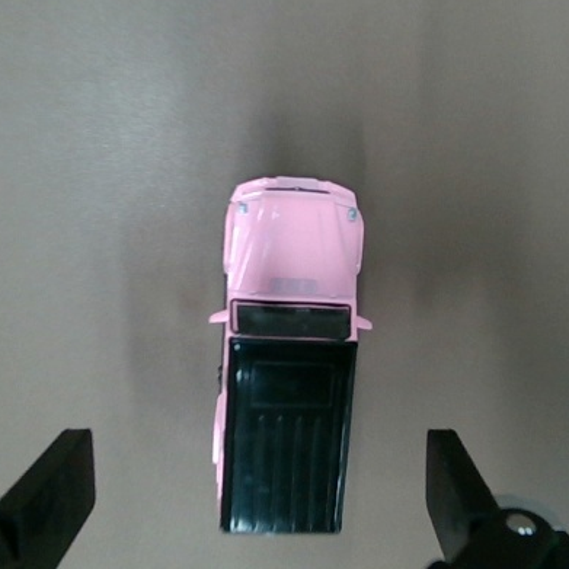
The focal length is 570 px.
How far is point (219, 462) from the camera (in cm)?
19.7
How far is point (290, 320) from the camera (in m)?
0.18
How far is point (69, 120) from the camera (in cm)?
21.5
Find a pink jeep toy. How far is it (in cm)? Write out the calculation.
Position in the image: (294, 230)
Edges: (290, 178), (290, 531)
Apparent span = 531 - 178 = 353 px
Actual span ~ 12.0 cm
Depth = focal length * actual span / apparent span = 570 * 12.0 / 353 = 19.4 cm
